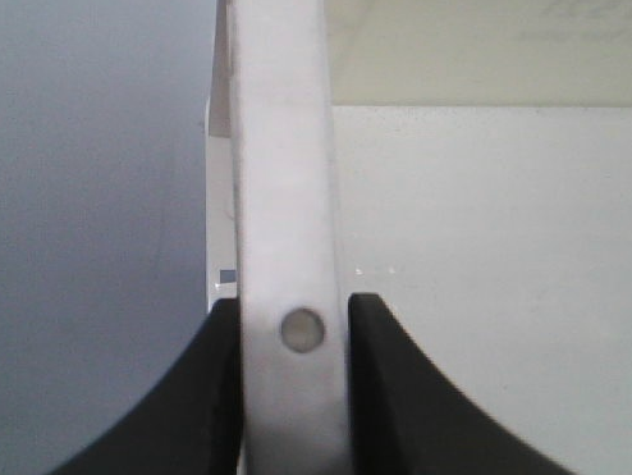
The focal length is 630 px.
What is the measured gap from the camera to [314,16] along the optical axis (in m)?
0.107

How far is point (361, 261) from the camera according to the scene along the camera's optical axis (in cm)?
30.9

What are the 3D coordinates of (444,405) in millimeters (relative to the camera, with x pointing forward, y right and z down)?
(83, 16, 21)

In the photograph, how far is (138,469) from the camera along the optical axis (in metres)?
0.068

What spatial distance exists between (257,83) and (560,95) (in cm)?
27.3

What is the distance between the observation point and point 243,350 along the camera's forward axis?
0.311ft

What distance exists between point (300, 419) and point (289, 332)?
0.012 m

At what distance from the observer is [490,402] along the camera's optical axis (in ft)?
0.970

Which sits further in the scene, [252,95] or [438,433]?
[252,95]

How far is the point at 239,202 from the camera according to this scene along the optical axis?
0.099 meters

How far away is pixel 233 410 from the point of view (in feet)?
0.293

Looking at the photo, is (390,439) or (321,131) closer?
(390,439)

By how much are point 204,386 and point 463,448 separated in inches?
1.34

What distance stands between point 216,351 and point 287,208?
24 mm

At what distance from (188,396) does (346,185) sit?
0.869ft

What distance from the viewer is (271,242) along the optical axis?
0.096 meters

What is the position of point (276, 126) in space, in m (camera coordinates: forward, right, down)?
(0.100, -0.006, -0.018)

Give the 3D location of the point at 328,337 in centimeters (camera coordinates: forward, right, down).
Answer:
(9.4, 0.2, 1.4)

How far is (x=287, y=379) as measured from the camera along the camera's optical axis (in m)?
0.092

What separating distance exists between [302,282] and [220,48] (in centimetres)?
15.6
